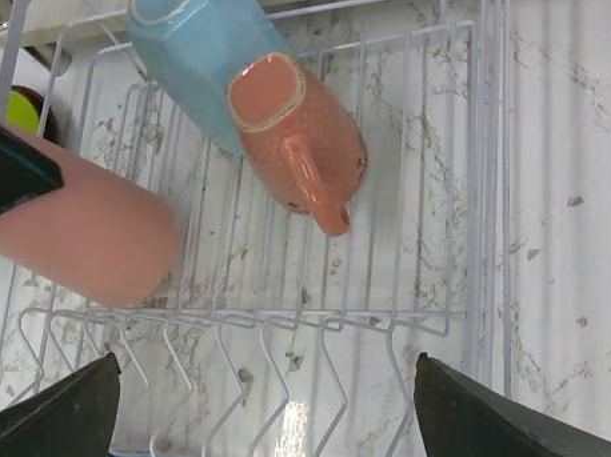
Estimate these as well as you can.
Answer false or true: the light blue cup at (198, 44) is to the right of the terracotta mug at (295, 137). false
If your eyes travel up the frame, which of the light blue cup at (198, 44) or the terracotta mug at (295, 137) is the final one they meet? the light blue cup
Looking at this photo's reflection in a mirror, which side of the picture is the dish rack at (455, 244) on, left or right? left
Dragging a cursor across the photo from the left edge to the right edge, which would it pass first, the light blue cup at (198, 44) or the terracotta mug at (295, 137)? the light blue cup
